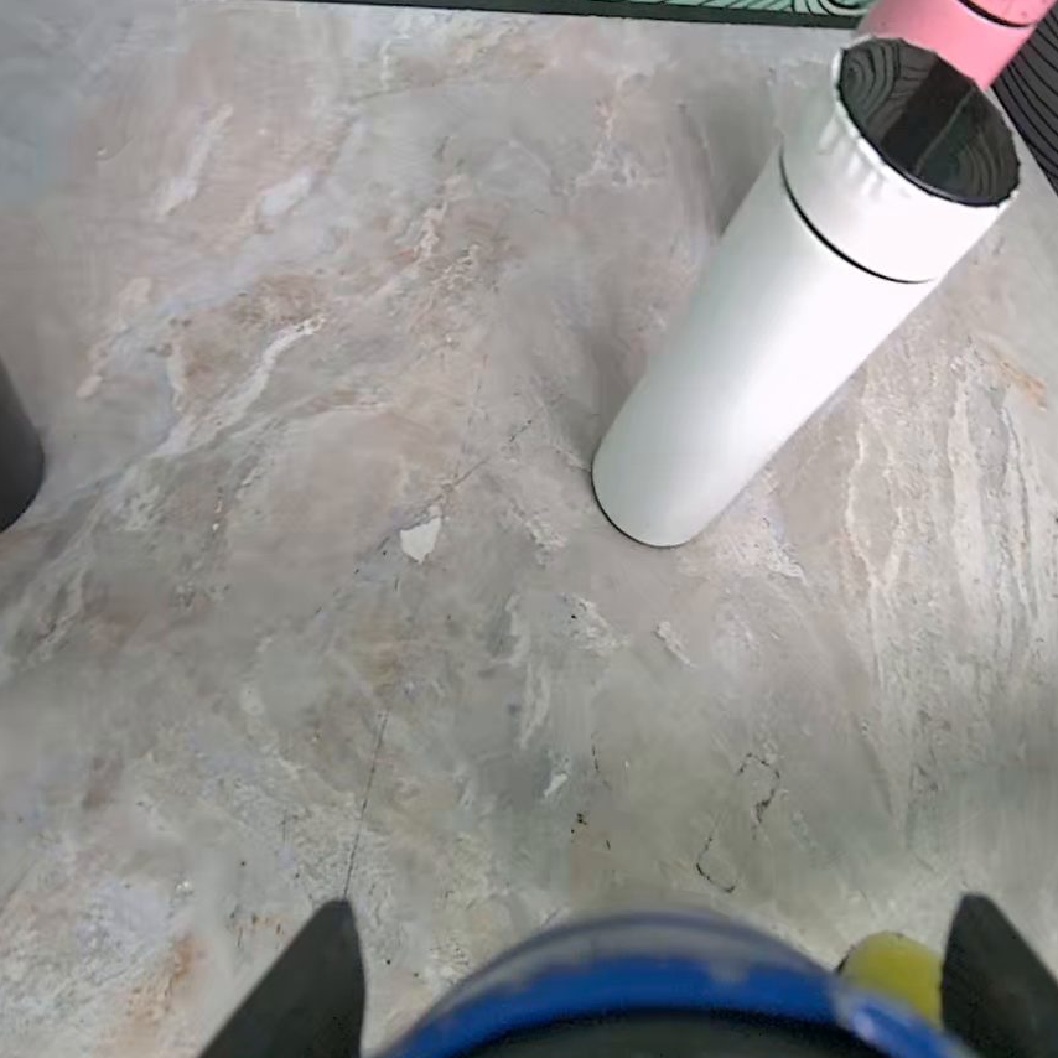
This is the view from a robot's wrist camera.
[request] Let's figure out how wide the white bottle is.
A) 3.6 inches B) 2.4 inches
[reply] B
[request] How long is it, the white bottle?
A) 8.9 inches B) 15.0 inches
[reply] A
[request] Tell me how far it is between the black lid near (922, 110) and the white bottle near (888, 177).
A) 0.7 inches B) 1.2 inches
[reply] B
